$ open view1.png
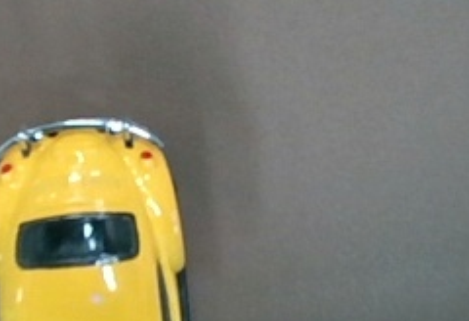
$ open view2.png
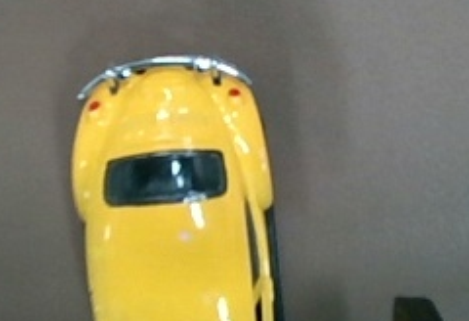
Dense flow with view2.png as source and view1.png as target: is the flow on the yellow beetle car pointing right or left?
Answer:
Left.
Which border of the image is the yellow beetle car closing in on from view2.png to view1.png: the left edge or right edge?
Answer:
Left edge.
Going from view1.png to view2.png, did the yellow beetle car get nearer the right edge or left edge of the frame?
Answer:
Right edge.
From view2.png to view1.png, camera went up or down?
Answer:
Up.
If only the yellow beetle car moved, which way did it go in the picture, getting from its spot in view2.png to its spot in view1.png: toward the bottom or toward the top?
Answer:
Toward the bottom.
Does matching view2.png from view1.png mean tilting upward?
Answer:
No.
